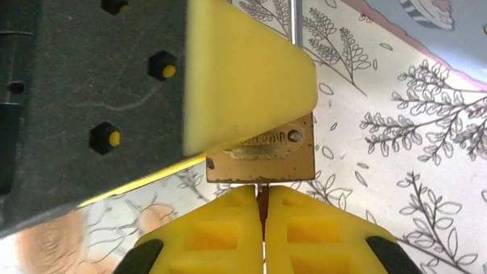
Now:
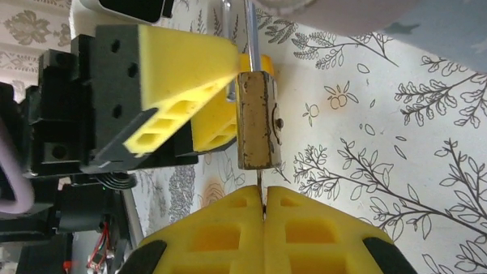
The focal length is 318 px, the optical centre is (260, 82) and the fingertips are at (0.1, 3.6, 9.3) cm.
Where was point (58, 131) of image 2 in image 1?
out of view
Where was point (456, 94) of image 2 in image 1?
[422, 133]
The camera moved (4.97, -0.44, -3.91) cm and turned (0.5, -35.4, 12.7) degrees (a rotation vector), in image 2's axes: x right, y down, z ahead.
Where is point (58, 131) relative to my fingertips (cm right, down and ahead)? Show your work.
Same point in image 1: out of view, so can't triangulate
Depth: about 14.6 cm
Right of the camera = (x - centre x) * depth / focal length = (58 - 260) * 14.6 / 318 = -9.3 cm
Down from the camera = (y - centre y) * depth / focal length = (131 - 82) * 14.6 / 318 = 2.2 cm
Offset = (right, down, depth) - fingertips = (-9.3, 2.2, 14.6) - (0.1, 3.6, 9.3) = (-9.4, -1.4, 5.3) cm
Between the fingers? no
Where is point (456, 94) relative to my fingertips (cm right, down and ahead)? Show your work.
Same point in image 1: (422, 133)
Lens distortion: small
Without the rotation = (422, 133) rotated by (-0.5, 35.4, -12.7) degrees = (889, 77)
Shift in x = 889 - 456 = 433 px
Pixels from centre = 889 - 260 = 629 px
Depth = (focal length * move right - pixels from centre * move ahead) / shift = (318 * 4.97 - 629 * (-3.91)) / 433 = (1580.46 - (-2459.39)) / 433 = 4039.85 / 433 = 9.3 cm
Right of the camera = (x - centre x) * depth / focal length = (456 - 260) * 9.3 / 318 = 5.7 cm
Down from the camera = (y - centre y) * depth / focal length = (94 - 82) * 9.3 / 318 = 0.4 cm
Offset = (right, down, depth) - fingertips = (5.7, 0.4, 9.3) - (0.1, 3.6, 9.3) = (5.6, -3.2, 0.0) cm
Between the fingers? no
